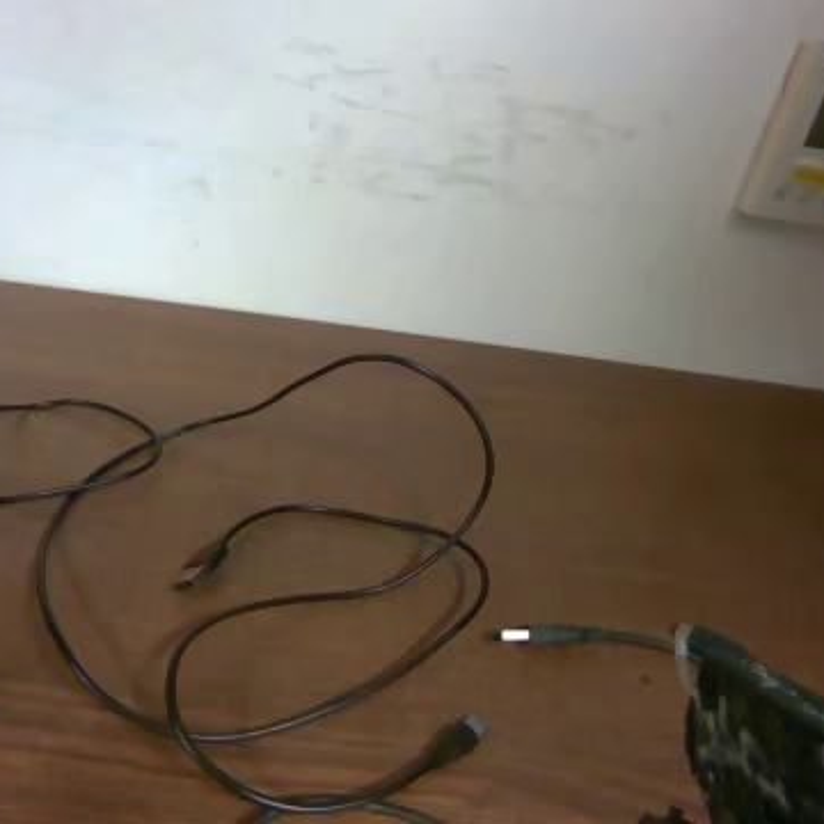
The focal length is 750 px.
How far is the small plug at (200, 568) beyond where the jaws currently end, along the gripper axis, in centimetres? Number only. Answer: 21.2
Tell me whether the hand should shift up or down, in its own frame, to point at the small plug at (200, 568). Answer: down
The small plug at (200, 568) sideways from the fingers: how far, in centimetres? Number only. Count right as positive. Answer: -6.6
